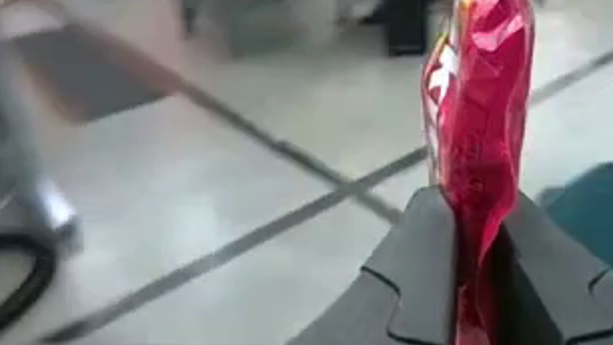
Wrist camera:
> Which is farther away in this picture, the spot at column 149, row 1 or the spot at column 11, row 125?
spot at column 149, row 1
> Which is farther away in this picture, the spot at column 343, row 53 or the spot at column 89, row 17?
spot at column 89, row 17
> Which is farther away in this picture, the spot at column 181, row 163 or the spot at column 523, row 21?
spot at column 181, row 163
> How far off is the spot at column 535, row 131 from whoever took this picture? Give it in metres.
2.62
